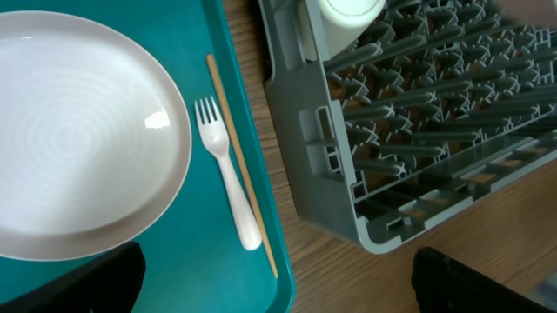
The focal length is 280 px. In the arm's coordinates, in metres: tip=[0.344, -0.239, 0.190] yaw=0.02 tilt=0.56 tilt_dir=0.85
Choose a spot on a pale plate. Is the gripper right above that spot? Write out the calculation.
Pale plate: pixel (96, 131)
Spot straight below the gripper: (201, 181)
Gap right in the image ≈ -0.085 m
Gap up in the image ≈ 0.046 m
Image right, in the arm's axes = (cos(yaw), sin(yaw)) = (cos(0.02), sin(0.02)) = (1.000, 0.020)
Image up, in the arm's axes = (-sin(yaw), cos(yaw)) = (-0.020, 1.000)
Move = gap right × image right + gap up × image up = -0.085 × (1.000, 0.020) + 0.046 × (-0.020, 1.000) = (-0.086, 0.044) m
Target = tip + move = (0.344, -0.239) + (-0.086, 0.044) = (0.258, -0.195) m
Length of the move = √((-0.086)² + 0.044²) = 0.097 m
Lined up (within 0.02 m)? 0.097 ≥ 0.02, so no
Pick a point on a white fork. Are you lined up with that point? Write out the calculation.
White fork: pixel (215, 139)
Spot straight below the gripper: (201, 181)
Gap right in the image ≈ 0.012 m
Gap up in the image ≈ 0.041 m
Image right, in the arm's axes = (cos(yaw), sin(yaw)) = (cos(0.02), sin(0.02)) = (1.000, 0.020)
Image up, in the arm's axes = (-sin(yaw), cos(yaw)) = (-0.020, 1.000)
Move = gap right × image right + gap up × image up = 0.012 × (1.000, 0.020) + 0.041 × (-0.020, 1.000) = (0.011, 0.041) m
Target = tip + move = (0.344, -0.239) + (0.011, 0.041) = (0.355, -0.198) m
Length of the move = √(0.011² + 0.041²) = 0.042 m
Lined up (within 0.02 m)? 0.042 ≥ 0.02, so no
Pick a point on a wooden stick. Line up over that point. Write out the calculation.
Wooden stick: pixel (211, 63)
Spot straight below the gripper: (201, 181)
Gap right in the image ≈ 0.009 m
Gap up in the image ≈ 0.111 m
Image right, in the arm's axes = (cos(yaw), sin(yaw)) = (cos(0.02), sin(0.02)) = (1.000, 0.020)
Image up, in the arm's axes = (-sin(yaw), cos(yaw)) = (-0.020, 1.000)
Move = gap right × image right + gap up × image up = 0.009 × (1.000, 0.020) + 0.111 × (-0.020, 1.000) = (0.007, 0.111) m
Target = tip + move = (0.344, -0.239) + (0.007, 0.111) = (0.351, -0.128) m
Length of the move = √(0.007² + 0.111²) = 0.111 m
Lined up to begin with (within 0.02 m)? 0.111 ≥ 0.02, so no
